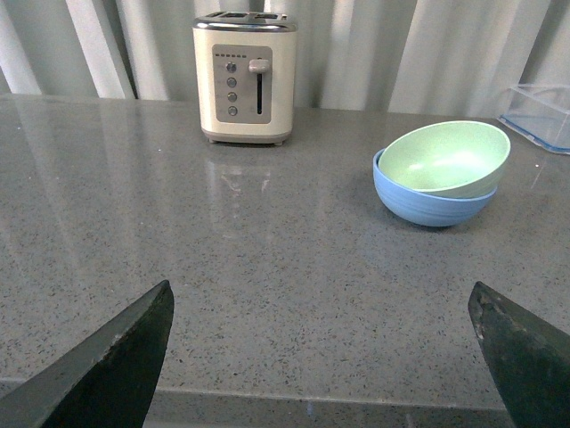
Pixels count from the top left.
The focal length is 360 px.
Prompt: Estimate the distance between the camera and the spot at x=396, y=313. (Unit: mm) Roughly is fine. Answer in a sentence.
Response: I'd estimate 293 mm.

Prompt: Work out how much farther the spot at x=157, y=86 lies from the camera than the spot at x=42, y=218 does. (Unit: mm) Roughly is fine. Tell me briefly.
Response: Close to 392 mm.

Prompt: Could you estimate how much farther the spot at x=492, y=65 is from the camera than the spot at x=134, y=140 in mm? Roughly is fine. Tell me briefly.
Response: Roughly 127 mm farther from the camera.

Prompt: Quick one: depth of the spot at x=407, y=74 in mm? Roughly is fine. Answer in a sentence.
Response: Its depth is about 754 mm.

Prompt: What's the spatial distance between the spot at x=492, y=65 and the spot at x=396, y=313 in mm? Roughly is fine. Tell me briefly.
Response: Around 686 mm, point to point.

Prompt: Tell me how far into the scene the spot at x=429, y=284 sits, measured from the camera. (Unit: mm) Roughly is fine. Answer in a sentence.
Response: Its depth is about 324 mm.

